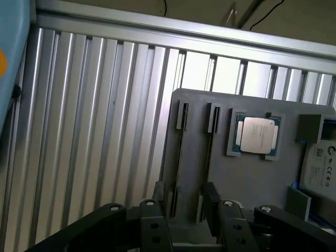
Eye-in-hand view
Question: If you stretched a string from the slatted aluminium table at column 95, row 132 straight to the processor at column 257, row 134, how long would it be, in cm? No need to be exact. Digits only.
Answer: 20

Question: Give me the range from the camera to the processor at column 257, row 134. In cm, please. No need to be exact. Digits only.
Answer: 25

Question: what depth is the slatted aluminium table at column 95, row 132 at
In cm, please. No need to be exact. Digits only.
Answer: 27

